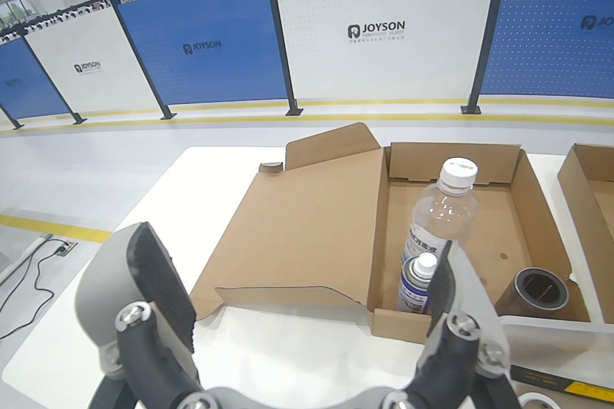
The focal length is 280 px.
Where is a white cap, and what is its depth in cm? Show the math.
Location: (458, 173)
Opposite edges: (442, 168), (474, 178)
Size in the image = sqrt((474 - 442)**2 + (178 - 168)**2) = 34 px
True size ~ 2.9 cm
Depth = focal length * true size / size in the image = 280 * 2.9 / 34 = 23.9 cm
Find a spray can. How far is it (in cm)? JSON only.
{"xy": [416, 274], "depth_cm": 28.0}
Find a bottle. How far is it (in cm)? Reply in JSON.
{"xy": [445, 210], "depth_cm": 27.3}
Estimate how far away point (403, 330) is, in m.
0.311
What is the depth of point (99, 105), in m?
3.220
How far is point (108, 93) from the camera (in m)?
3.057
